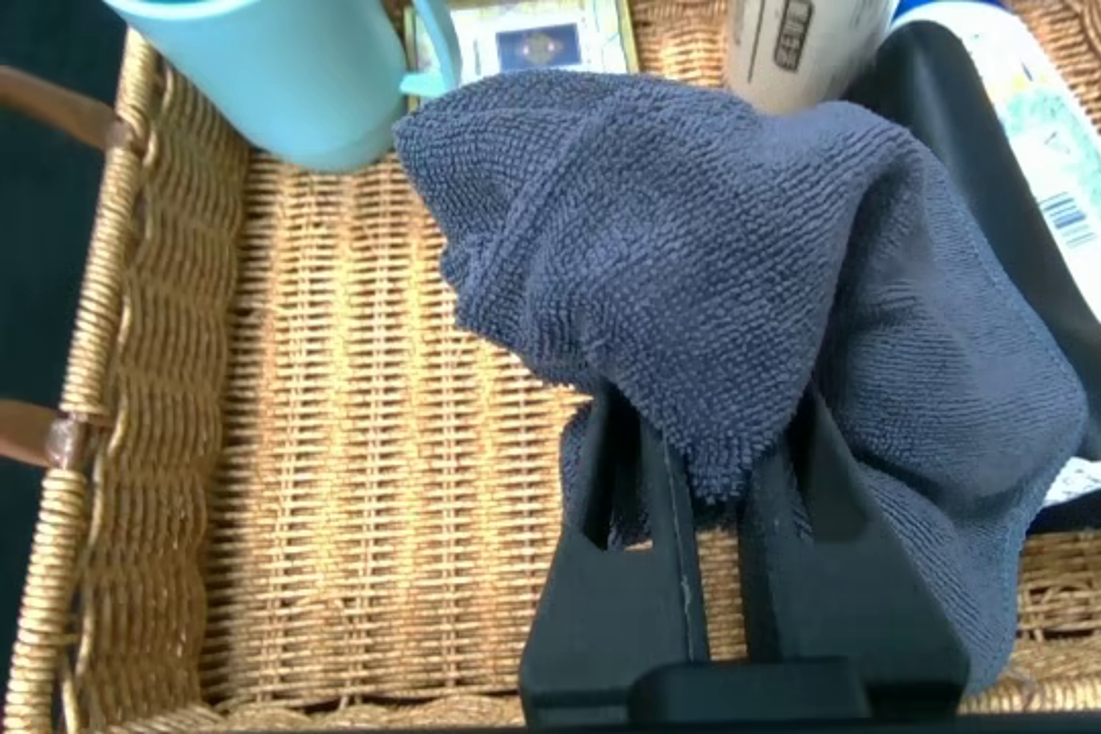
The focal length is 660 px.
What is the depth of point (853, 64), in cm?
24.6
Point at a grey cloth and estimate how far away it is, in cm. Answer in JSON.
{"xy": [714, 253], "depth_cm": 8.8}
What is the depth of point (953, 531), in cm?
12.3
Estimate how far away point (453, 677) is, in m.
0.226
